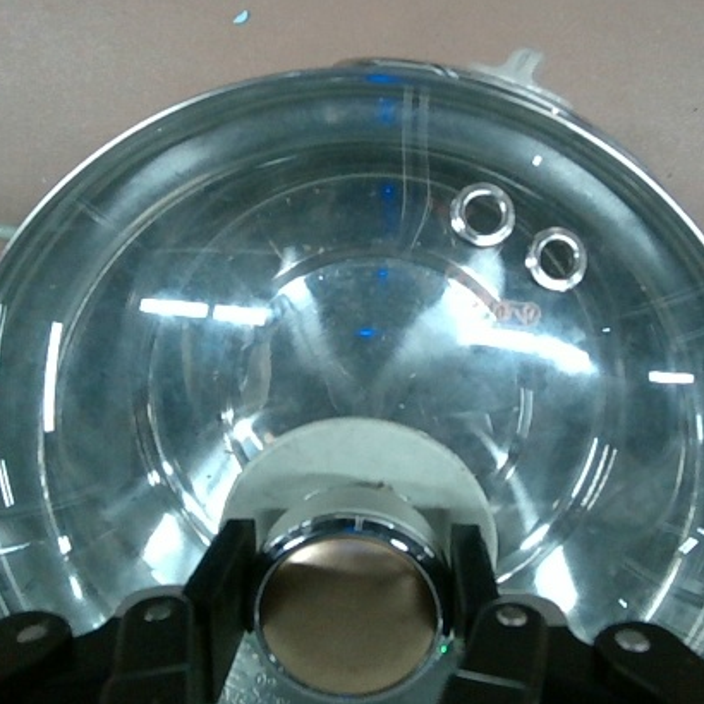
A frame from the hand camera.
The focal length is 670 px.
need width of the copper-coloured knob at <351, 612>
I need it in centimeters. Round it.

Probably around 4 cm.

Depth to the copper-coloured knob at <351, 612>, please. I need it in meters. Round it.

0.14 m or so.

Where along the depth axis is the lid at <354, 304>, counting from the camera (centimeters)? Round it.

21 cm.

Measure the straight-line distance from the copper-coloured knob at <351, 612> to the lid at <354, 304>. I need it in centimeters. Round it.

About 10 cm apart.

